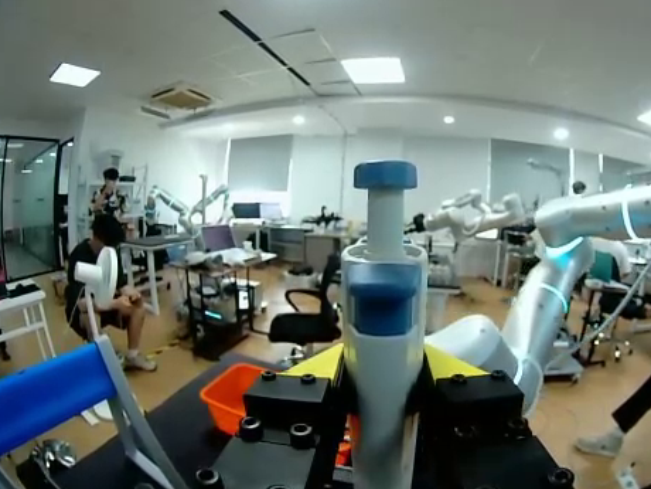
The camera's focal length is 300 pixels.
The camera is separated from the spot at pixel (259, 6) by 1.66 metres.
The spot at pixel (152, 129) is more remote from the camera than the spot at pixel (474, 4) by 3.02 metres.
Of the spot at pixel (613, 277) and the spot at pixel (389, 112), the shallower in depth is the spot at pixel (613, 277).
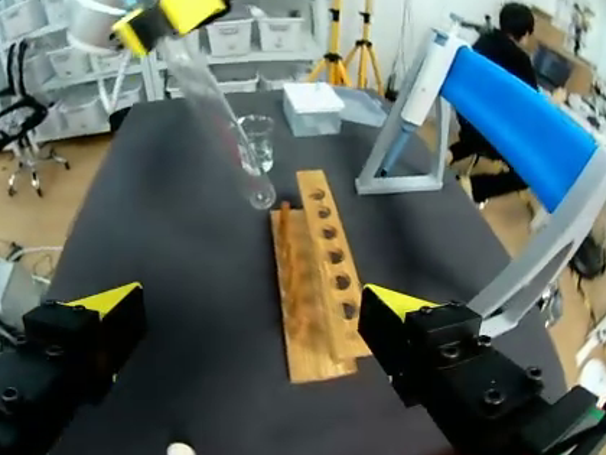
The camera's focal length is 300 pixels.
The camera is separated from the spot at pixel (401, 38) by 2.15 metres.
The spot at pixel (505, 223) is more remote from the camera than the spot at pixel (192, 439) by 1.35 metres.
Of the spot at pixel (202, 143) and the spot at pixel (391, 74), the shallower in depth is the spot at pixel (202, 143).
